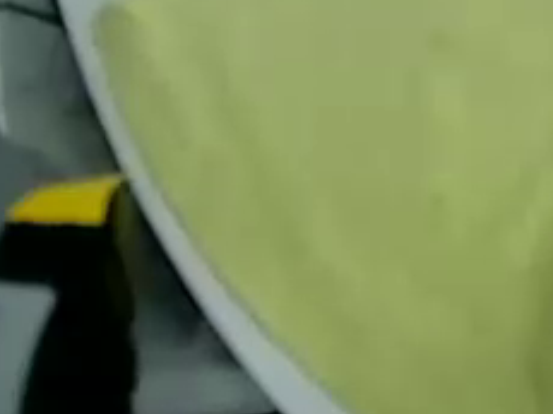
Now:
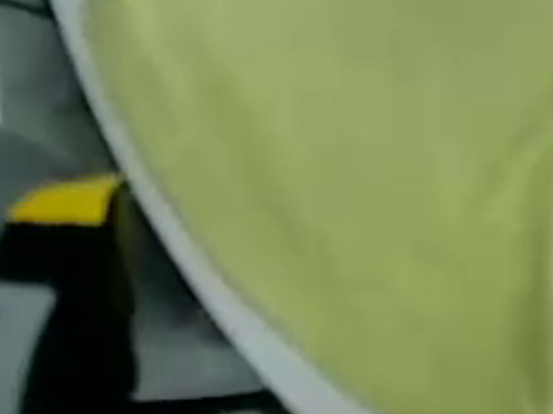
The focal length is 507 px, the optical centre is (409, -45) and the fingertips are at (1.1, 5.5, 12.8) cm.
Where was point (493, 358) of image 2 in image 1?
[501, 384]
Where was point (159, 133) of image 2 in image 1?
[168, 147]
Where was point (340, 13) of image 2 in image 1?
[356, 38]
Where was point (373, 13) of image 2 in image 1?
[390, 39]
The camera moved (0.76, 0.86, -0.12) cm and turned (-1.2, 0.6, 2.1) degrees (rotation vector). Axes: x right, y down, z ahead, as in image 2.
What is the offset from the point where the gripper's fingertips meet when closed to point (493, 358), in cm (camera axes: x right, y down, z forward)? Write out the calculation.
Match in image 1: (501, 384)
Lens distortion: too large to triangulate
Estimated depth ~ 12.8 cm
Right of the camera ~ 2.8 cm
Down from the camera ~ 13.4 cm
From the fingertips = (right, down, depth) - fingertips = (2.8, 13.4, 12.8) - (1.1, 5.5, 12.8) = (1.7, 7.9, 0.0) cm
Between the fingers? no
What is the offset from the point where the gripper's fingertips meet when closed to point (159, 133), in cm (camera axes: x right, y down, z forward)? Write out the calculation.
Match in image 1: (168, 147)
Lens distortion: too large to triangulate
Estimated depth ~ 22.7 cm
Right of the camera ~ -12.8 cm
Down from the camera ~ 9.2 cm
From the fingertips = (right, down, depth) - fingertips = (-12.8, 9.2, 22.7) - (1.1, 5.5, 12.8) = (-13.9, 3.7, 9.9) cm
Between the fingers? no
